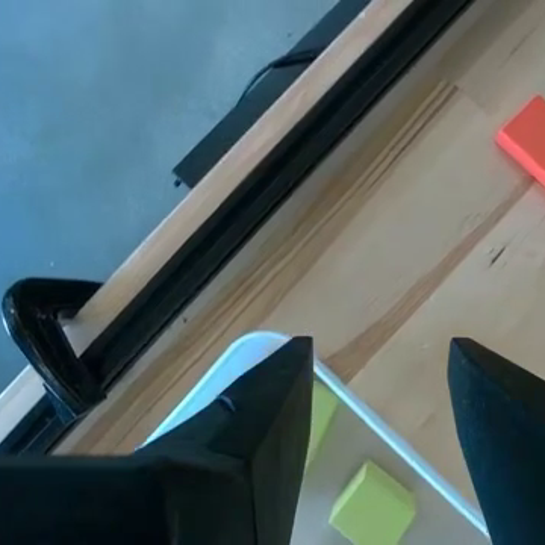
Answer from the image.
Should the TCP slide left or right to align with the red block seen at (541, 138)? To line up with the red block seen at (541, 138), the gripper must shift right.
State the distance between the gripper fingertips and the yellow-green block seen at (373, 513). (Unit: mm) The yellow-green block seen at (373, 513) lies roughly 155 mm from the fingertips.
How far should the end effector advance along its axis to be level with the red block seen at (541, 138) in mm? Only counting the approach direction, the red block seen at (541, 138) is forward of the fingertip plane by 171 mm.
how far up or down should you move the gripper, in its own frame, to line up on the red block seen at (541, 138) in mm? The up/down offset of the red block seen at (541, 138) from the tool axis, in the end effector's frame, is 36 mm up.
